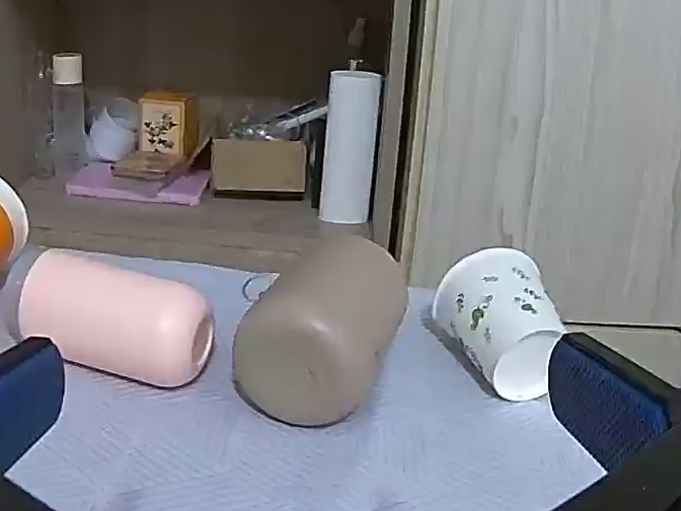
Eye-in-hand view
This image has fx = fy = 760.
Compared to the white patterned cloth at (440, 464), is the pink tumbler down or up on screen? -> Up
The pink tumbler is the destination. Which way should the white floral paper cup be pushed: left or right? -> Left
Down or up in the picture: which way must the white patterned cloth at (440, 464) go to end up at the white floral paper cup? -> Up
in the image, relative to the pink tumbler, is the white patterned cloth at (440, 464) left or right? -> Right
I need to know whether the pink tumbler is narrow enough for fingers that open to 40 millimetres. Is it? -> No
